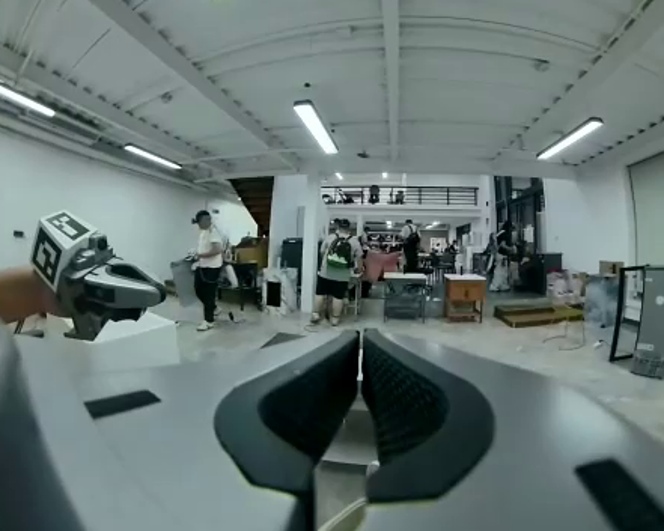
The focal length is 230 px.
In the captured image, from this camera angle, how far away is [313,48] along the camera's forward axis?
1391 millimetres

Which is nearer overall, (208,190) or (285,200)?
(285,200)

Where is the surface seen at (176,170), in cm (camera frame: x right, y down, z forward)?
(-371.4, -204.4, 460.9)

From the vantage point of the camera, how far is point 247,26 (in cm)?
114.5

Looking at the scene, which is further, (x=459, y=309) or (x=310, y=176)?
(x=310, y=176)

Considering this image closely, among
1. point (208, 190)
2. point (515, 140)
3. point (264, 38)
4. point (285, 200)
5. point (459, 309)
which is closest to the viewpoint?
point (264, 38)

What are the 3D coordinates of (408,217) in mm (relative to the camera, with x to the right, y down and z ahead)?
(1738, -1070, 4874)

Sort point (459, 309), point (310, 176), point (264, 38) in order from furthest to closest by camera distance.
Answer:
point (310, 176) > point (459, 309) > point (264, 38)

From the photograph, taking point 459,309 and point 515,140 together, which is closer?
point 515,140

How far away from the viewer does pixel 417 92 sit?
181.1cm

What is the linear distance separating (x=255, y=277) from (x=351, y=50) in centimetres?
420.7

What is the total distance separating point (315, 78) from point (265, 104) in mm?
816

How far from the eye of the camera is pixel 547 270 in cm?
334.4

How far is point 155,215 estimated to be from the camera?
4.756m

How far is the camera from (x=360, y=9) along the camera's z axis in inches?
37.60

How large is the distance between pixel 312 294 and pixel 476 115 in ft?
12.551

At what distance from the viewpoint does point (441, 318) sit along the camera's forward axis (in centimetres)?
373.6

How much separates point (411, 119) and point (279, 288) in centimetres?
333.1

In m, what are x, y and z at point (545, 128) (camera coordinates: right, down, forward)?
(2.765, -1.681, 1.821)

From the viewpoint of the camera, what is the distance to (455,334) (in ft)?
9.809

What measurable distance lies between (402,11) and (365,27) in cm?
32.0

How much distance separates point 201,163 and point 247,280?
2.599 metres

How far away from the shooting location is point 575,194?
2782 millimetres
